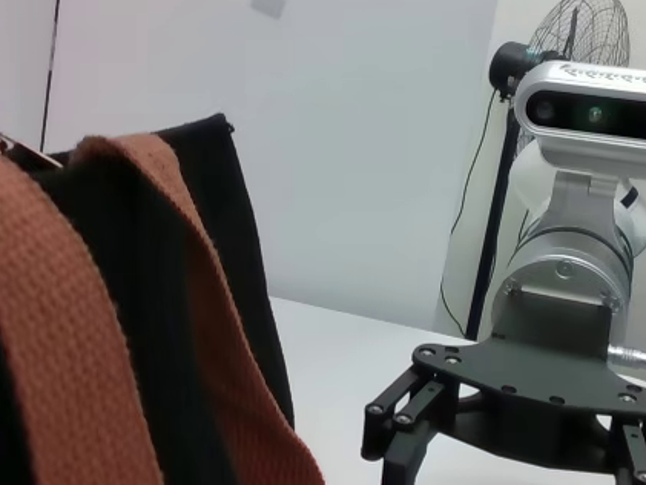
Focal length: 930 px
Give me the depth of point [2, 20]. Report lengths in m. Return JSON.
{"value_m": 0.790}
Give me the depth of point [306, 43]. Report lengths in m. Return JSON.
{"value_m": 0.826}
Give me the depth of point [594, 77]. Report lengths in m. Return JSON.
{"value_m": 0.441}
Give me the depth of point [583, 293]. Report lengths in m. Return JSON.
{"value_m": 0.452}
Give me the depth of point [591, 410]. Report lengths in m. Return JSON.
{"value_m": 0.340}
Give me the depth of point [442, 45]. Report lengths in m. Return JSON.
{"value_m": 0.803}
